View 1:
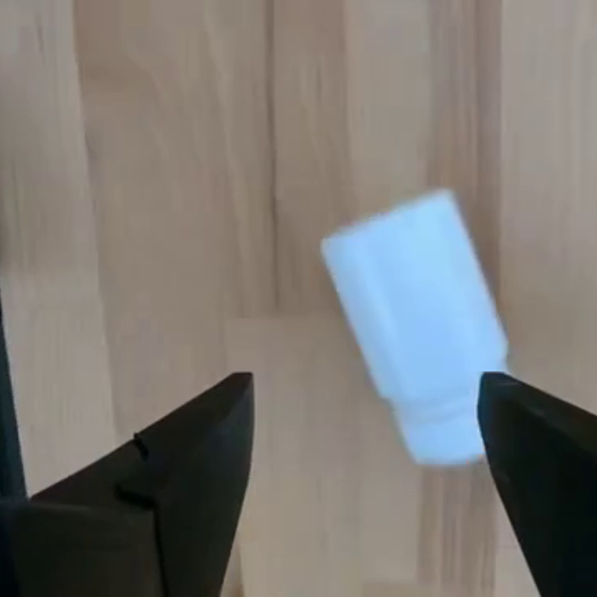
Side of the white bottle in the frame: right.
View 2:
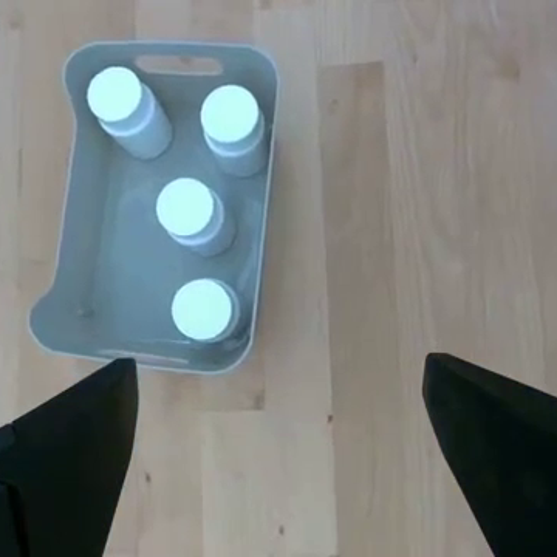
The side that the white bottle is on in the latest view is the left.
